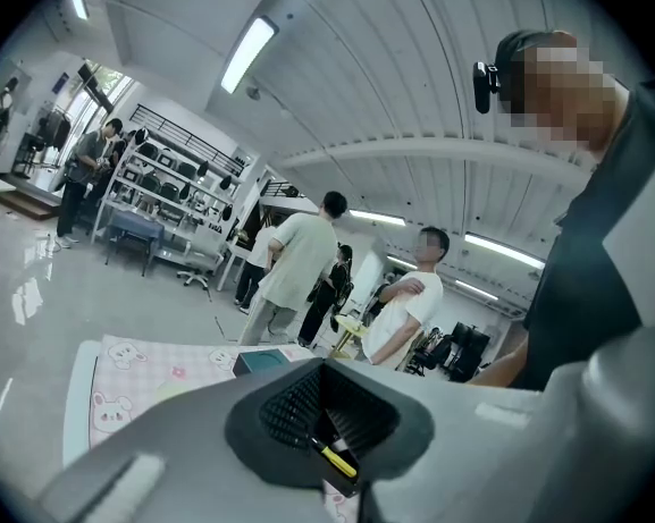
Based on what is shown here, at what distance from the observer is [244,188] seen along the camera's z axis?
9.907 feet

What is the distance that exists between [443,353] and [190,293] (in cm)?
440.0

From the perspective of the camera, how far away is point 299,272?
1202 millimetres

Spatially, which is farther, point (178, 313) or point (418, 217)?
point (418, 217)

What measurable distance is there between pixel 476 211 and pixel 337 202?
218.4 centimetres

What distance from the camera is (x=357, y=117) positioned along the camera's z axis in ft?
5.55

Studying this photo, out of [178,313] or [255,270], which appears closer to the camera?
[178,313]

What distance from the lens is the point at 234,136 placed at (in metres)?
2.63

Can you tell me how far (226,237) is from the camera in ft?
9.90

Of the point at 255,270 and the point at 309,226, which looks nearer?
the point at 309,226

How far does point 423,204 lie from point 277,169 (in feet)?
9.90

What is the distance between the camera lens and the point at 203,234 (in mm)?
2321

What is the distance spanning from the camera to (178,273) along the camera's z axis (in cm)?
207.0

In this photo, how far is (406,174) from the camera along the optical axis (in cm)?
222.1

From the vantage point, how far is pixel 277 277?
1167mm

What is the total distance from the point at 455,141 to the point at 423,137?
33.6 cm

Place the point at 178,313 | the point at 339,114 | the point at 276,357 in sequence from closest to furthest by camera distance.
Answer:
the point at 276,357 → the point at 178,313 → the point at 339,114

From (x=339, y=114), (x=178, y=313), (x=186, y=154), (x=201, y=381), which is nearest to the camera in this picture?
(x=201, y=381)

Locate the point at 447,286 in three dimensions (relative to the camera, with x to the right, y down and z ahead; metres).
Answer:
(3.539, 0.688, 4.474)

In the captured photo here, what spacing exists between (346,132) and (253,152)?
6.724 ft

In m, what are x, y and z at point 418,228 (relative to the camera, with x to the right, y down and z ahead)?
(1.905, -0.707, 3.393)

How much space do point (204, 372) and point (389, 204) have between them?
3544mm

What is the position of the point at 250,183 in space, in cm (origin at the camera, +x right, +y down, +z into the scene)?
(-150.3, -156.9, 308.1)
